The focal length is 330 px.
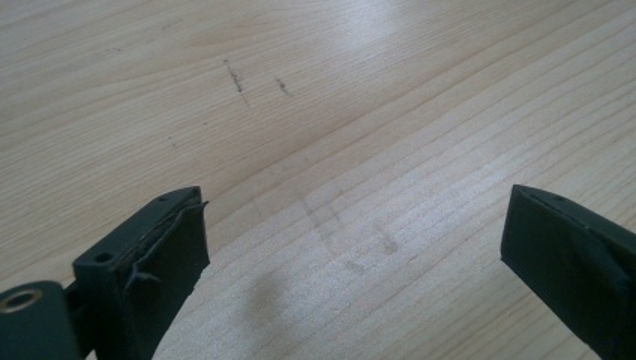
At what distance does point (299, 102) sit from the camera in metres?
0.169

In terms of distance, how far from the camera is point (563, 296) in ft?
0.245

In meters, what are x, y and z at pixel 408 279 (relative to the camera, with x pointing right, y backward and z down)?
(0.034, -0.122, 0.037)

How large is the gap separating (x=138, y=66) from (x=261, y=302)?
16.0 cm

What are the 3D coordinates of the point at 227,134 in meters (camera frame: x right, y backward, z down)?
(-0.046, -0.164, -0.023)

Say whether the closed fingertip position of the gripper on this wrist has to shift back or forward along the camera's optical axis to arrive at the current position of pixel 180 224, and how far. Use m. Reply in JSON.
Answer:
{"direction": "back", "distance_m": 0.037}

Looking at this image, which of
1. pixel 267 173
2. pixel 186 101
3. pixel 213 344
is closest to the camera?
pixel 213 344

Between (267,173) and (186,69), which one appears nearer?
(267,173)

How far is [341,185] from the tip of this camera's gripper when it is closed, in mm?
31

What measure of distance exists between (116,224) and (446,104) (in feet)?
0.541

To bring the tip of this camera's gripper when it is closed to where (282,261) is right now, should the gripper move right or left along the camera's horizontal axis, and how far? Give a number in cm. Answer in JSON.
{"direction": "left", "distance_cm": 2.4}

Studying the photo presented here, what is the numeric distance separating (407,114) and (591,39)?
11.3 cm

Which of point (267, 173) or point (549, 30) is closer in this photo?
point (267, 173)

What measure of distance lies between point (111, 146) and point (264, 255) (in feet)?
0.340

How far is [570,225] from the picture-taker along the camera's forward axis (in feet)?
0.233

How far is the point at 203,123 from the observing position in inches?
6.63

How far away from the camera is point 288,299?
0.403ft

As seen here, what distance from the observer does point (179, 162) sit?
0.518 ft

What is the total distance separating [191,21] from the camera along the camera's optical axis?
21.1cm

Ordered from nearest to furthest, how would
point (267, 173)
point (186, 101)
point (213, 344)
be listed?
point (213, 344), point (267, 173), point (186, 101)

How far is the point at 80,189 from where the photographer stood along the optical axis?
6.13 inches

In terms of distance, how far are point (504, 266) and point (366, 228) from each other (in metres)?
0.053

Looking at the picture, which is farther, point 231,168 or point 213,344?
point 231,168

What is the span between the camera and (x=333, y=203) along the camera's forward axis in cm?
14.0

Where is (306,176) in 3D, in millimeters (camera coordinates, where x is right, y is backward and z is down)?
(-5, -148, -2)

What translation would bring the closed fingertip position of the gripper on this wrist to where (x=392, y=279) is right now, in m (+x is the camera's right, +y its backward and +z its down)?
(0.018, -0.009, 0.030)

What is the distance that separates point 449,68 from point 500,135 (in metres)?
0.047
